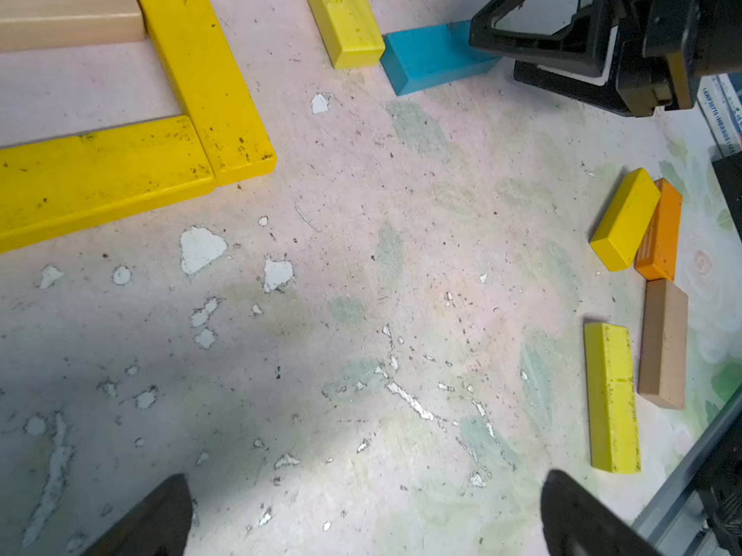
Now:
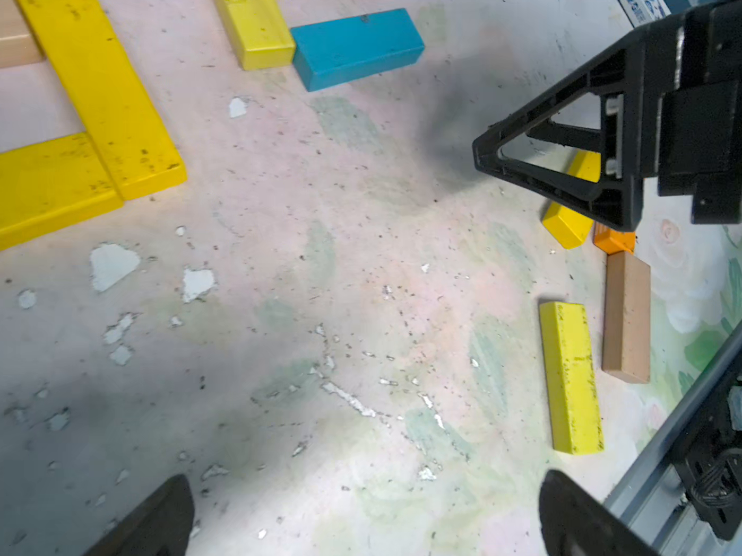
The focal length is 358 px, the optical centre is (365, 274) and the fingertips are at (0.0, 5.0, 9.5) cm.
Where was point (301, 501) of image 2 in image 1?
[364, 497]
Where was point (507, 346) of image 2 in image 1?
[553, 362]
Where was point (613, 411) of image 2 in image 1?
[646, 434]
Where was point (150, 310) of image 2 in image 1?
[233, 296]
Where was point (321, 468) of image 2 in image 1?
[382, 466]
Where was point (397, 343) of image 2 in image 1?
[455, 349]
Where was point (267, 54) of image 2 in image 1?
[360, 55]
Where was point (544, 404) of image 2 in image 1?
[585, 421]
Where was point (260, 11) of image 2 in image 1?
[355, 12]
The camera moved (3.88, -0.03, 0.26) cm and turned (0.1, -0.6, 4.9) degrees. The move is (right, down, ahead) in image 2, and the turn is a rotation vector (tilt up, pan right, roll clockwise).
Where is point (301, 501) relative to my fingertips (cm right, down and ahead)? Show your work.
Match in image 1: (364, 497)
Lens distortion: small
With the camera's turn undone = (364, 497) rotated by (-0.1, 0.6, -4.9) degrees = (387, 497)
Disparity in x = 387 − 301 = 86 px
Pixels from centre = 387 − 365 = 22 px
Depth = (focal length × move right − pixels from centre × move ahead) / disparity = (358 × 3.88 − 22 × 0.26) / 86 = (1389.04 − 5.72) / 86 = 1383.32 / 86 = 16.1 cm
Right of the camera ≈ -2.8 cm
Down from the camera ≈ 9.6 cm
From the fingertips = (right, down, depth) − fingertips = (-2.8, 9.6, 16.1) − (0.0, 5.0, 9.5) = (-2.8, 4.6, 6.6) cm
Between the fingers? no
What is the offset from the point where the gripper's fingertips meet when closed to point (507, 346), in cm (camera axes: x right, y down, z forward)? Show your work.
Match in image 1: (553, 362)
Lens distortion: small
With the camera's turn undone = (553, 362) rotated by (-0.1, 0.6, -4.9) degrees = (565, 347)
Disparity in x = 565 − 507 = 58 px
Pixels from centre = 565 − 365 = 200 px
Depth = (focal length × move right − pixels from centre × move ahead) / disparity = (358 × 3.88 − 200 × 0.26) / 58 = (1389.04 − 52) / 58 = 1337.04 / 58 = 23.1 cm
Right of the camera ≈ 9.1 cm
Down from the camera ≈ 4.4 cm
From the fingertips = (right, down, depth) − fingertips = (9.1, 4.4, 23.1) − (0.0, 5.0, 9.5) = (9.1, -0.6, 13.6) cm
Between the fingers? no
